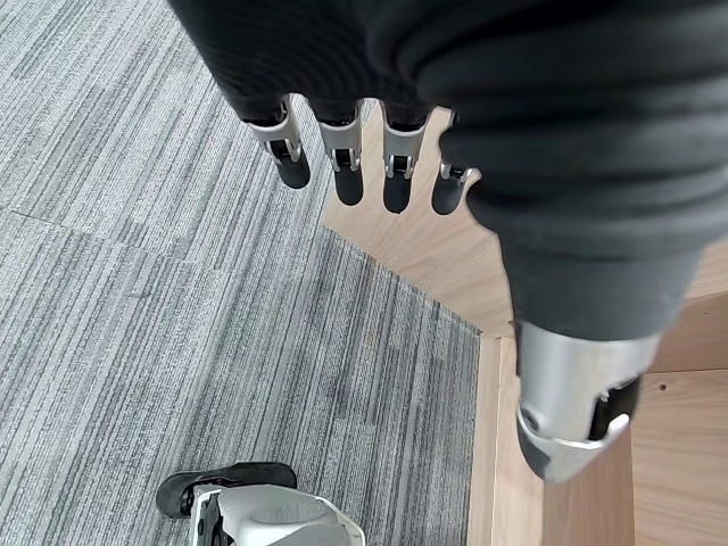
The range from the camera to the spot at pixel (x=400, y=394) is 0.64 meters.
Depth comparison of the spot at pixel (x=206, y=457) and the spot at pixel (x=362, y=305): the farther is the spot at pixel (x=362, y=305).
From the viewpoint of this photo, the spot at pixel (x=298, y=275) is 0.63 meters away.
Between the spot at pixel (x=158, y=88) and the spot at pixel (x=166, y=471), the one more in the foreground is the spot at pixel (x=166, y=471).
